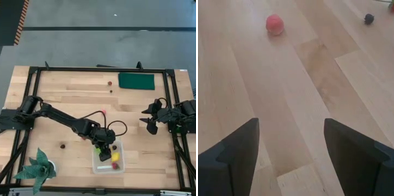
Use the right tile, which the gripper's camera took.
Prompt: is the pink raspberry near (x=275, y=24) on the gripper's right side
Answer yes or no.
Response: No.

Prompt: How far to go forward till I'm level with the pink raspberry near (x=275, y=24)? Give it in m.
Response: Roughly 0.212 m.

